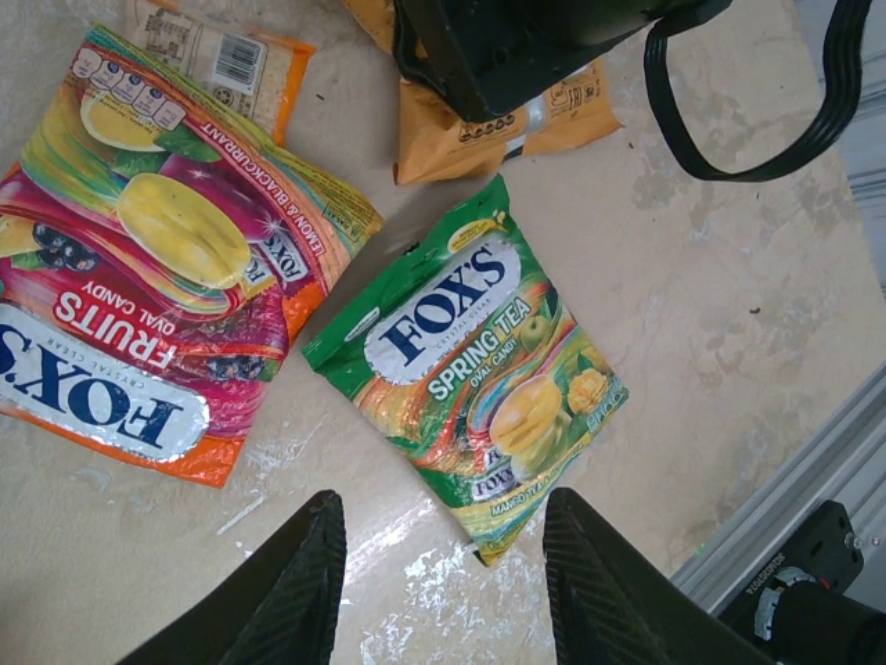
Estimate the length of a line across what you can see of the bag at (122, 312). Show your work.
Real size ≈ 14.7 cm
Edges: (51, 430), (241, 118)
Apparent size = √((241 - 51)² + (430 - 118)²) = 365 px
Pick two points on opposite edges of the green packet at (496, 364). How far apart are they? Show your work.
Real size ≈ 12.1 cm
Edges: (400, 449), (564, 305)
Apparent size = √((564 - 400)² + (449 - 305)²) = 218 px
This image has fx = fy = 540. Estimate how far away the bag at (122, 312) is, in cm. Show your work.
Distance from the camera = focal length × real size / apparent size = 540 × 14.7 / 365 = 21.7 cm
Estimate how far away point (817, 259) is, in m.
0.43
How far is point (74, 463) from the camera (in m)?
0.23
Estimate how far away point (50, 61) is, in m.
0.22
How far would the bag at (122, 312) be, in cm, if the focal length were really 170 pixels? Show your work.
Distance from the camera = focal length × real size / apparent size = 170 × 14.7 / 365 = 6.8 cm
